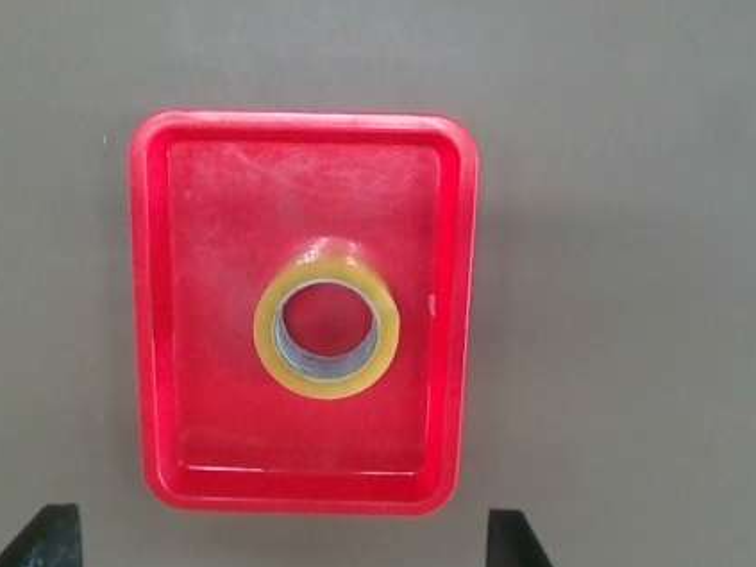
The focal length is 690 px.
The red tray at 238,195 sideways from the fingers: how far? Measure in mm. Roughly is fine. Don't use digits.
Sixty-five millimetres to the left.
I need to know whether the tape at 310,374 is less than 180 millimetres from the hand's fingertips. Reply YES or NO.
NO.
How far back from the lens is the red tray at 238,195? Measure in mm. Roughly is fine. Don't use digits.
Five hundred sixty-one millimetres.
